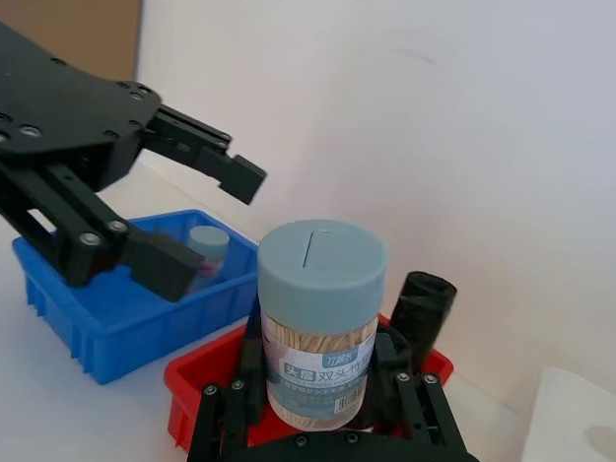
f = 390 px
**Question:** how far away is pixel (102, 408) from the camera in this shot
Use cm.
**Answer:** It's 33.0 cm away.

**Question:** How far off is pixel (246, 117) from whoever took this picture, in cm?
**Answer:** 64.9 cm, roughly.

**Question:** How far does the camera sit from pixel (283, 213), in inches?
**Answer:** It's 25.2 in away.

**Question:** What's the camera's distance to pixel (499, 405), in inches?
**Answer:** Looks like 18.4 in.

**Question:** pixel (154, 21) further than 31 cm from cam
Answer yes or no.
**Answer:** yes

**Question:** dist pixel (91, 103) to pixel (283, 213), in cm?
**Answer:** My estimate is 49.7 cm.

